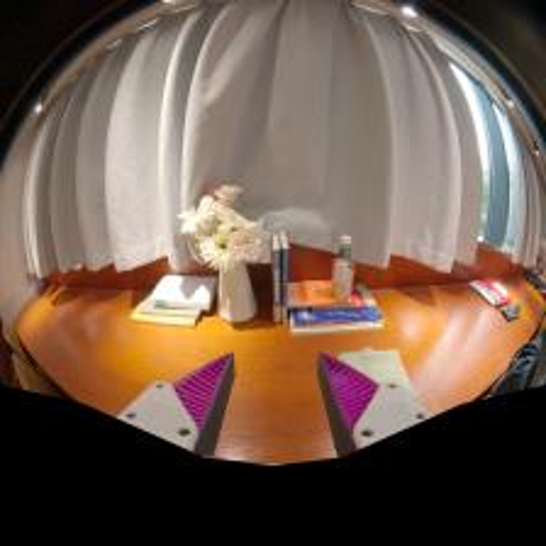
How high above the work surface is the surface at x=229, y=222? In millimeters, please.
312 millimeters.
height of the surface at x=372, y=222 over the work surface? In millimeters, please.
296 millimeters.
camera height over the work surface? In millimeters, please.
427 millimeters.
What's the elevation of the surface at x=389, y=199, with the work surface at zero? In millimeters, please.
375 millimeters.
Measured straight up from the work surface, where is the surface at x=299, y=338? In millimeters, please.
0 millimeters.
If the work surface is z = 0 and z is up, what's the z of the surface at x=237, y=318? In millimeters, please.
16 millimeters.
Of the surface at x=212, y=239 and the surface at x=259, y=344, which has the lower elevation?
The surface at x=259, y=344.
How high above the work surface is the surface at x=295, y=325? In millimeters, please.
21 millimeters.
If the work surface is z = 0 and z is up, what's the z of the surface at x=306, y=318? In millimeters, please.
27 millimeters.
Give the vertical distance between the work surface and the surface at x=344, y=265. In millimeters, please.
174 millimeters.
